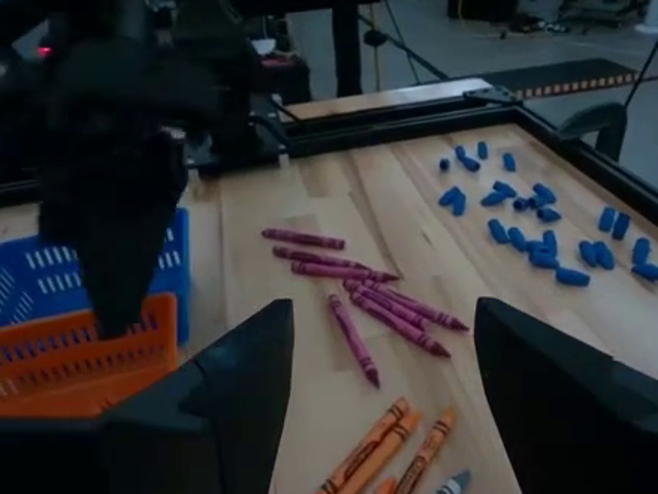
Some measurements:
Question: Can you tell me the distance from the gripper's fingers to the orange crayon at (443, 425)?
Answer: ~20.8cm

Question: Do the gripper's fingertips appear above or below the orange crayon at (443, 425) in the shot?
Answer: above

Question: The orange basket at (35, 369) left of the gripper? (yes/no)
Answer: yes

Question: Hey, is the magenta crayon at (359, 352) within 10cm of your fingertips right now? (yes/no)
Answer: no

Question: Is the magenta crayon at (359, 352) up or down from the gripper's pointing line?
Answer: down

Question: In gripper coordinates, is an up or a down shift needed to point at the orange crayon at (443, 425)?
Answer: down

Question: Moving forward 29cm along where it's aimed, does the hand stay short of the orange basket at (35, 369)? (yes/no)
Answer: no

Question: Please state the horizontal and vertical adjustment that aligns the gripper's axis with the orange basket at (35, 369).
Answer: 21.2cm left, then 14.0cm down

